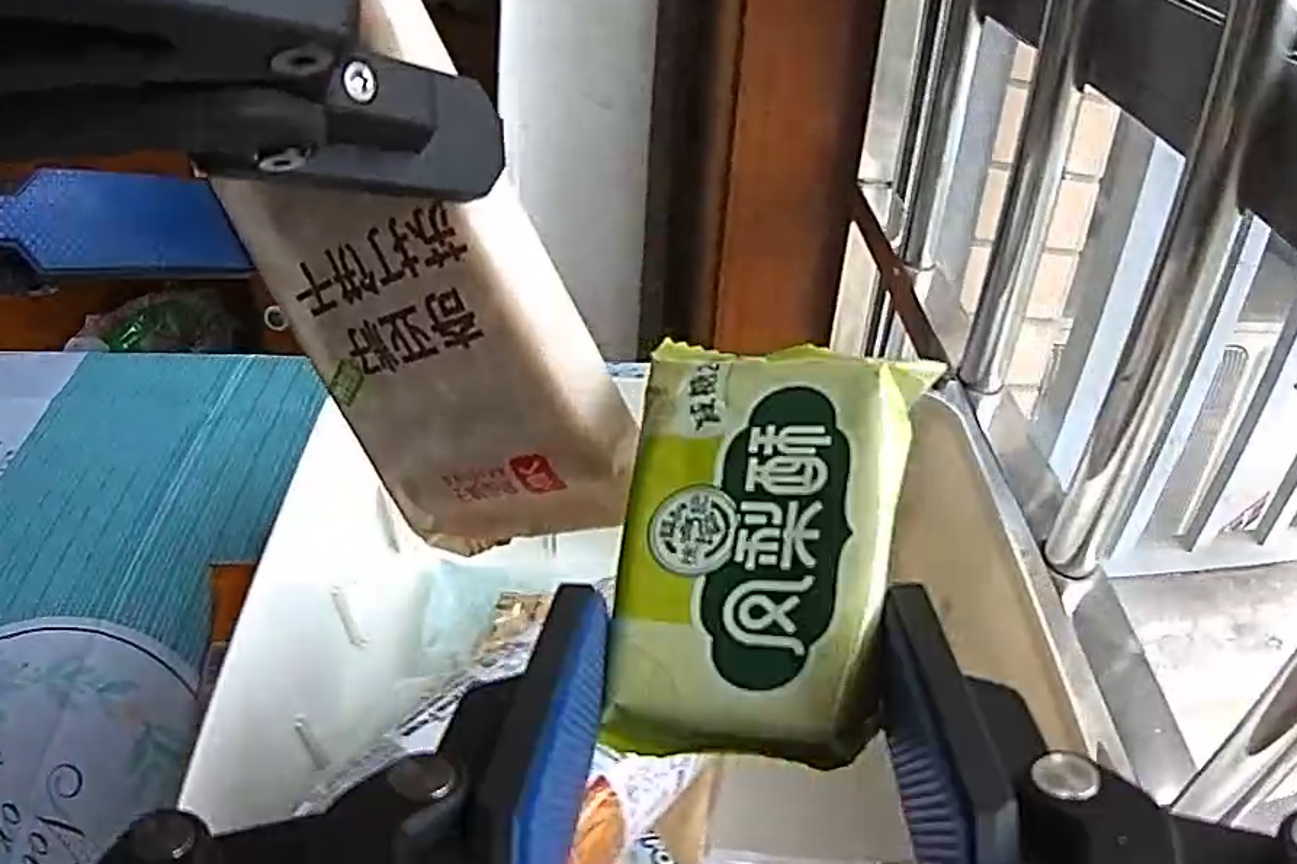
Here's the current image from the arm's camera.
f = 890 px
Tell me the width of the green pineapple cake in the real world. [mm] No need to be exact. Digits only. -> 37
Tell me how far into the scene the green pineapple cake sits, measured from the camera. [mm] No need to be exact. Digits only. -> 114
